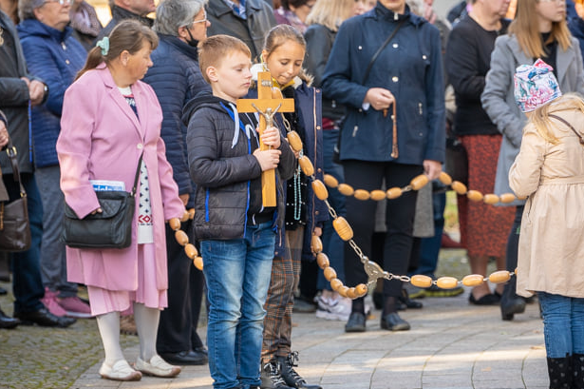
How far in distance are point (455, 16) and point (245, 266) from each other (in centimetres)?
1027

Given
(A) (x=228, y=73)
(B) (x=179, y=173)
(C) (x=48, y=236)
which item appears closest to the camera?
(A) (x=228, y=73)

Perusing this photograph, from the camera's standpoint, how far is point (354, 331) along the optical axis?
47.4 feet

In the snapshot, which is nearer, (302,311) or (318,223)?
(318,223)

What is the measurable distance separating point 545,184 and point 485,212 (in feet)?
20.1

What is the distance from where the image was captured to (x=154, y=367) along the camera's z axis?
480 inches

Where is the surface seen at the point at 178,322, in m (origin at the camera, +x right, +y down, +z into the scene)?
(-0.72, 0.81, 12.84)

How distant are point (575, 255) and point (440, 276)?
9.53 metres

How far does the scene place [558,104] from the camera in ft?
34.4

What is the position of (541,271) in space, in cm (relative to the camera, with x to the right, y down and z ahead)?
(126, 39, 1020)

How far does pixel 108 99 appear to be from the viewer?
11842mm

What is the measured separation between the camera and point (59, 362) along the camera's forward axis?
12999mm

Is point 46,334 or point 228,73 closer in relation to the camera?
point 228,73

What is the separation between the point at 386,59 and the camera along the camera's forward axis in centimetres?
1448

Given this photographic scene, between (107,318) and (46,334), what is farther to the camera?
(46,334)

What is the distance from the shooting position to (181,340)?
12.9 meters

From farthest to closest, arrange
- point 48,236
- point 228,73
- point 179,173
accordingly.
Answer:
point 48,236, point 179,173, point 228,73

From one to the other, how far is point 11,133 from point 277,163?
5.37 m

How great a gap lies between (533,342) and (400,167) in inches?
70.7

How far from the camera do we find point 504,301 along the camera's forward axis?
14.9 meters

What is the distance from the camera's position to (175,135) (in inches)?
508

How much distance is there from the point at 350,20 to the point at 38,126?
2650mm

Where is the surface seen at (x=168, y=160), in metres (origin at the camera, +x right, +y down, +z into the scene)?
(-0.79, -0.22, 12.91)
